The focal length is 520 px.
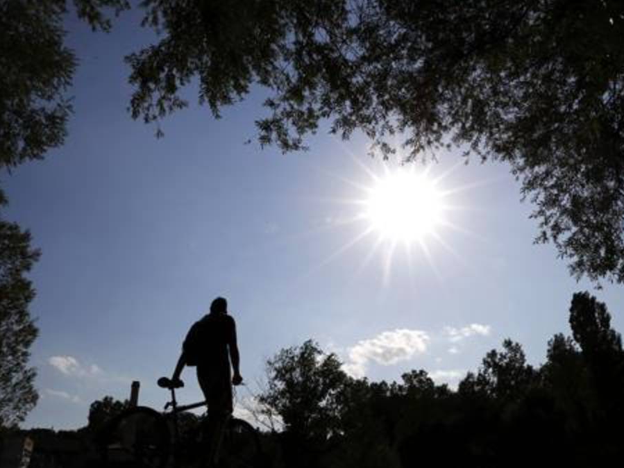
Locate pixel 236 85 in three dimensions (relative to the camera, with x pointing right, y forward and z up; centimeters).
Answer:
(-134, 922, 264)

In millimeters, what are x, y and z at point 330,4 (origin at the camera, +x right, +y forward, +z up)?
(314, 8885, 3929)

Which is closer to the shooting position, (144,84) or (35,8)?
(144,84)

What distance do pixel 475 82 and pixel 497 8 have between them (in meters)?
2.43

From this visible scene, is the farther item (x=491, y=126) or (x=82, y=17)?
(x=491, y=126)

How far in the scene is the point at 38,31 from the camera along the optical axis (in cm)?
1279

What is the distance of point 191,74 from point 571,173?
337 inches

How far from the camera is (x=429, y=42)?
938cm

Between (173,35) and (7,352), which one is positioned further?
(7,352)

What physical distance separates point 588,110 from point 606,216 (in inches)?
109

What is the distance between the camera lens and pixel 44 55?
1264 centimetres

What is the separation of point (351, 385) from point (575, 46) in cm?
5945

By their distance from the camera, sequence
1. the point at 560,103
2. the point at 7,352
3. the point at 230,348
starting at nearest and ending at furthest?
the point at 230,348 → the point at 560,103 → the point at 7,352

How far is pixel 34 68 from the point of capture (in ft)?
41.3

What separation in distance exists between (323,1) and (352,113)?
2.61 metres

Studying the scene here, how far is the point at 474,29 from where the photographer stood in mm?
8963

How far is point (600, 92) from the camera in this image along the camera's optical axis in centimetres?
765

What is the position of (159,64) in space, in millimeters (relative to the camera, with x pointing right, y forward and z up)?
(-2685, 9220, 3003)

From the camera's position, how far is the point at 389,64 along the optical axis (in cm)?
1006

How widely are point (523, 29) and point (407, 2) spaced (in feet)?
6.85

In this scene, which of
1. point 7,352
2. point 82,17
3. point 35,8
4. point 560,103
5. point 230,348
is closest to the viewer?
point 230,348

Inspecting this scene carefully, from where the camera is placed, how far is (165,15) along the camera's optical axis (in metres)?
9.01

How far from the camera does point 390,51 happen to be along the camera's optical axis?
9.79m
